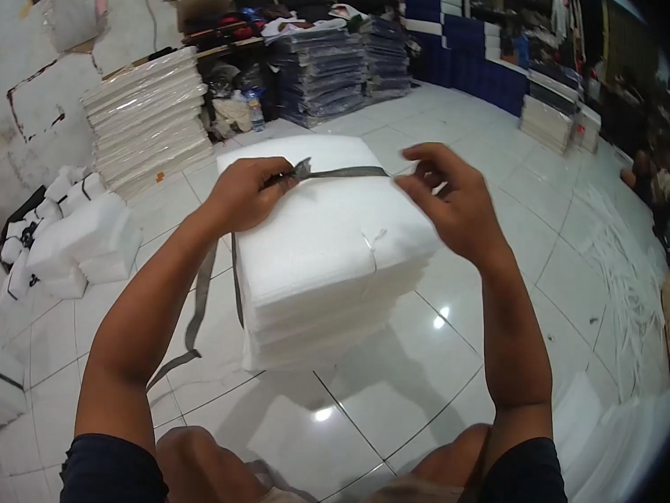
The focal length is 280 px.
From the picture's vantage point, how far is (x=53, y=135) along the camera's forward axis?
1.136 metres

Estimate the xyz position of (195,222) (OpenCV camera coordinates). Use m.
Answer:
(-0.151, -0.032, 0.271)

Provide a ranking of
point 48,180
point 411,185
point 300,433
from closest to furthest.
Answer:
point 411,185 → point 300,433 → point 48,180

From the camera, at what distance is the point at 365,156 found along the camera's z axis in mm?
427

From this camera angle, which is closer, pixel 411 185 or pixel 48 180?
pixel 411 185

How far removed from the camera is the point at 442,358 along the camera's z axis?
72.8 centimetres

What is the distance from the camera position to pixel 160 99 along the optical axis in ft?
3.516

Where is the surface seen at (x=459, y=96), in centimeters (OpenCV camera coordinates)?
(125.9, -145.0, 213.8)

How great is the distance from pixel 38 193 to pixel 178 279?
224.0 cm

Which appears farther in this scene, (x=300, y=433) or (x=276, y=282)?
(x=300, y=433)

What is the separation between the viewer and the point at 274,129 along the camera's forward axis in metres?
1.663

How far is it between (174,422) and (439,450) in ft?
2.332

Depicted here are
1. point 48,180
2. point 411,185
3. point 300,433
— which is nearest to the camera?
point 411,185

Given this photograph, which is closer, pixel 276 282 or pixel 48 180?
pixel 276 282

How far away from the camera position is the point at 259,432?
58.0cm

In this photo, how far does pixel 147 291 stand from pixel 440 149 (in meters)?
0.332

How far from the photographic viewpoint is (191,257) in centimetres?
26.7

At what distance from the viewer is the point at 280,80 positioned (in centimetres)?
160.4

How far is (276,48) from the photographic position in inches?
61.25

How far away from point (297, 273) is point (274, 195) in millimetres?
99

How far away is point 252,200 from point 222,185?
1.54 inches

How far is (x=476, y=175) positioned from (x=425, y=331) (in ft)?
2.132

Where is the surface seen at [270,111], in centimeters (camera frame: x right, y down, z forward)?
(-43.0, -100.7, 174.3)
